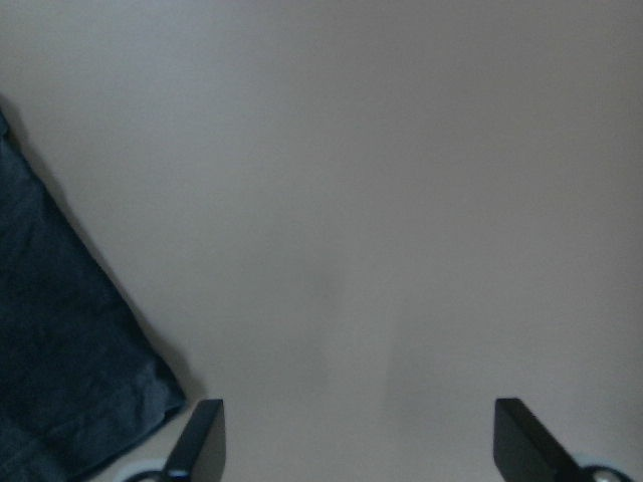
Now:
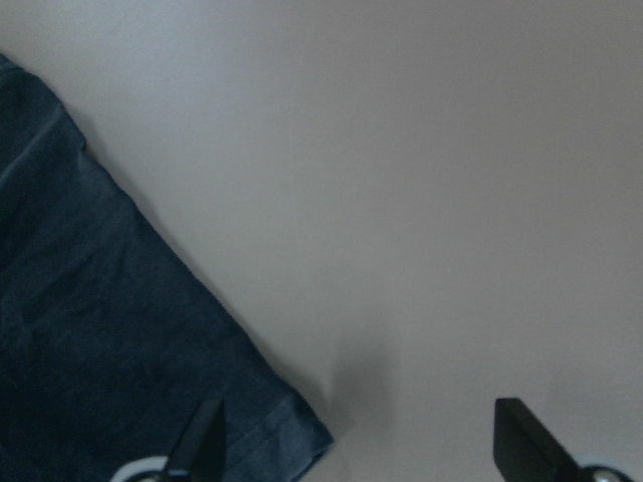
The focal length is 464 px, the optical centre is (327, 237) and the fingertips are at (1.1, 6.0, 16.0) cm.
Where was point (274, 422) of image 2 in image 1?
[140, 382]
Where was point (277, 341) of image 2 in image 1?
[155, 315]
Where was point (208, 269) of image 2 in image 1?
[105, 250]
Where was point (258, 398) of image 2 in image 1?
[129, 361]
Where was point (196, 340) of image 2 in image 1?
[83, 310]
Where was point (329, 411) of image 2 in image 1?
[188, 375]
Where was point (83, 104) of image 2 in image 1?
[11, 94]
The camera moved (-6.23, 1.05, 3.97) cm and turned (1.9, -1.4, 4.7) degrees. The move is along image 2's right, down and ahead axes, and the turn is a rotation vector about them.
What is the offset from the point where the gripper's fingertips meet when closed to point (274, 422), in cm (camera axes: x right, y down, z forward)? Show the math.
Same point in image 1: (140, 382)
Lens distortion: small
Without the rotation = (140, 382) rotated by (-1.9, 1.4, -4.7) degrees = (164, 412)
Parallax in x = 164 − 274 = -110 px
Pixels from centre = 164 − 327 = -163 px
Depth = (focal length × move right − pixels from centre × move ahead) ÷ parallax = (464 × (-6.23) − (-163) × 3.97) ÷ (-110) = (-2890.72 − (-647.11)) ÷ (-110) = -2243.61 ÷ (-110) = 20.4 cm
Right of the camera = (x − centre x) × depth ÷ focal length = (274 − 327) × 20.4 ÷ 464 = -2.3 cm
Down from the camera = (y − centre y) × depth ÷ focal length = (422 − 237) × 20.4 ÷ 464 = 8.1 cm
Offset = (right, down, depth) − fingertips = (-2.3, 8.1, 20.4) − (1.1, 6.0, 16.0) = (-3.4, 2.1, 4.4) cm
Between the fingers? no
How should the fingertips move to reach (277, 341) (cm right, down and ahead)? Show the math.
Same point in image 1: (155, 315)
Lens distortion: small
Without the rotation = (155, 315) rotated by (-1.9, 1.4, -4.7) degrees = (174, 344)
Parallax in x = 174 − 277 = -103 px
Pixels from centre = 174 − 327 = -153 px
Depth = (focal length × move right − pixels from centre × move ahead) ÷ parallax = (464 × (-6.23) − (-153) × 3.97) ÷ (-103) = (-2890.72 − (-607.41)) ÷ (-103) = -2283.31 ÷ (-103) = 22.2 cm
Right of the camera = (x − centre x) × depth ÷ focal length = (277 − 327) × 22.2 ÷ 464 = -2.4 cm
Down from the camera = (y − centre y) × depth ÷ focal length = (341 − 237) × 22.2 ÷ 464 = 5.0 cm
Offset = (right, down, depth) − fingertips = (-2.4, 5.0, 22.2) − (1.1, 6.0, 16.0) = (-3.5, -1.0, 6.2) cm
Between the fingers? no
